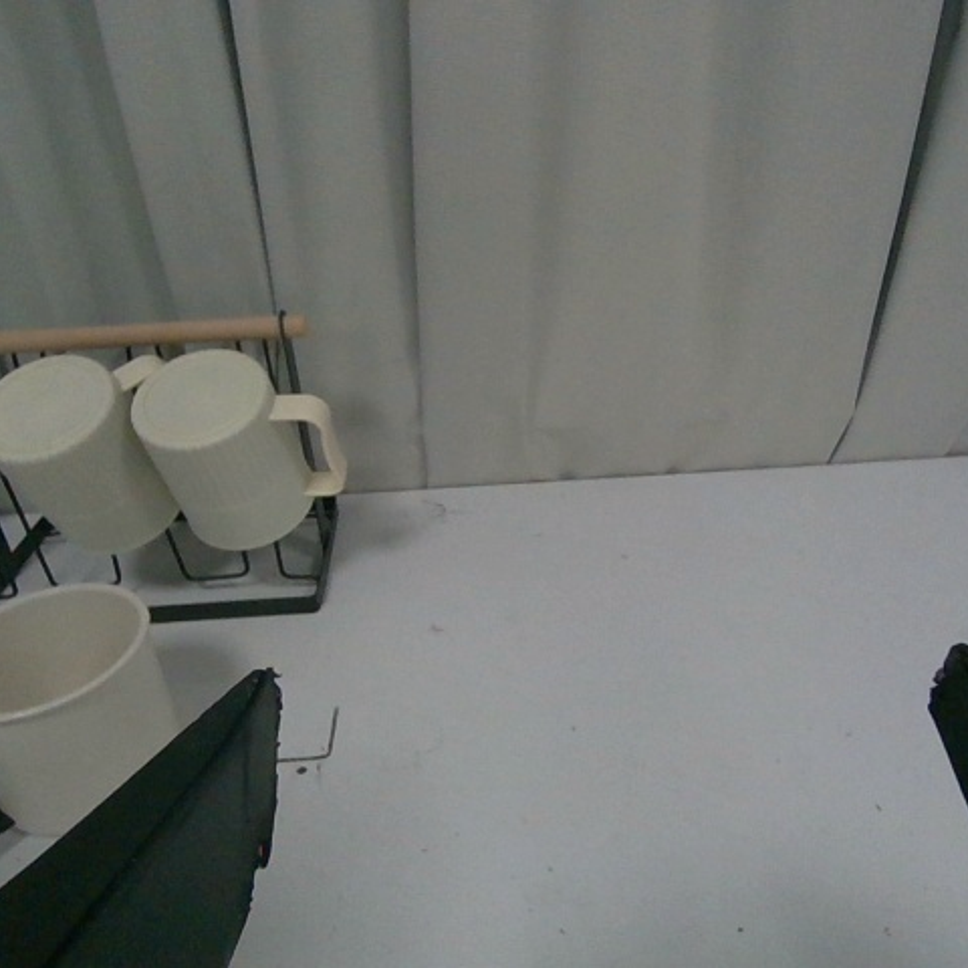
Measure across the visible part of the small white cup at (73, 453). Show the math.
Physical span ≈ 11.3 cm
Opposite edges: (63, 355), (84, 547)
Apparent span = √((84 - 63)² + (547 - 355)²) = 193 px
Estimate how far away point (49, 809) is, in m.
0.360
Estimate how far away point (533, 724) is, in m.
0.435
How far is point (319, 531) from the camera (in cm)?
58.2
